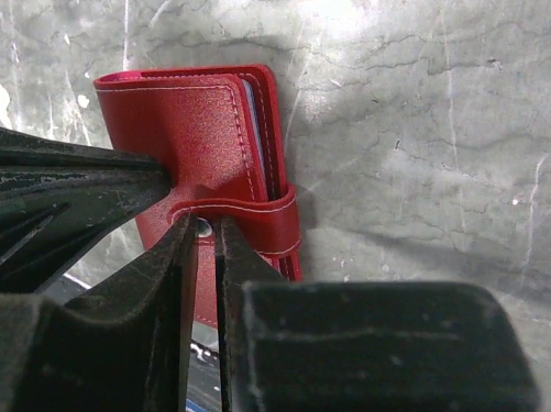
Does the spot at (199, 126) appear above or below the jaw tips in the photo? Above.
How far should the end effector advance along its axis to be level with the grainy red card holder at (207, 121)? Around 0.7 inches.
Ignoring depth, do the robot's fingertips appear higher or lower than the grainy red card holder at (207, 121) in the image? Lower.
